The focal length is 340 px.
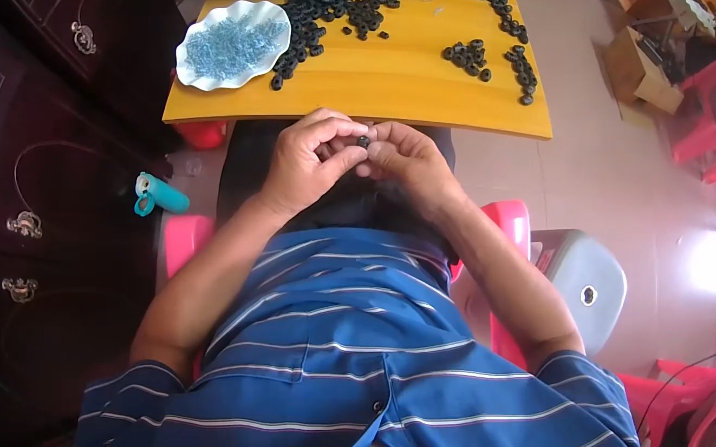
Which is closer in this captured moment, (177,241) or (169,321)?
(169,321)

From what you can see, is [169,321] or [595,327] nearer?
[169,321]

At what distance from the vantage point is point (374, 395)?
0.690ft

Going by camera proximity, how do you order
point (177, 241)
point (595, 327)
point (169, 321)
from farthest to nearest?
point (595, 327) > point (177, 241) > point (169, 321)

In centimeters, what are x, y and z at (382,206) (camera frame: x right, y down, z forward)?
(3.3, -2.3, 44.7)

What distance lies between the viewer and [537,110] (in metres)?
0.44

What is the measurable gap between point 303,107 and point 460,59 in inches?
9.84

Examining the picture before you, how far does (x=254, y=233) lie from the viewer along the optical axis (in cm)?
34.7

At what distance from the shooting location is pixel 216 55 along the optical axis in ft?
1.41

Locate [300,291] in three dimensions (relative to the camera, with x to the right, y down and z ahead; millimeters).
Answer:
(-56, 66, 315)

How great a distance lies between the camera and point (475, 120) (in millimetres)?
430

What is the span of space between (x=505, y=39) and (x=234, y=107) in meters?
0.46

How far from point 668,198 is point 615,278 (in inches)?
30.31

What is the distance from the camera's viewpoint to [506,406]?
20.7 centimetres

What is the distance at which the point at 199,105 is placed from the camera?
43.0 cm

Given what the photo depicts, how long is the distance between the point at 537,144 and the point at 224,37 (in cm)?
99.0

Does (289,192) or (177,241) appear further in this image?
(177,241)

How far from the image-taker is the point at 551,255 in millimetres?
639

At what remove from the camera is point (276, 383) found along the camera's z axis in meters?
0.21

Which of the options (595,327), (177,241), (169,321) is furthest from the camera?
(595,327)

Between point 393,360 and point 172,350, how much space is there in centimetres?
24.4

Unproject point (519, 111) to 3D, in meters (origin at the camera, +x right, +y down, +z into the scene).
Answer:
(0.241, -0.167, 0.439)

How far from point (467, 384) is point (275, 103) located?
0.41m
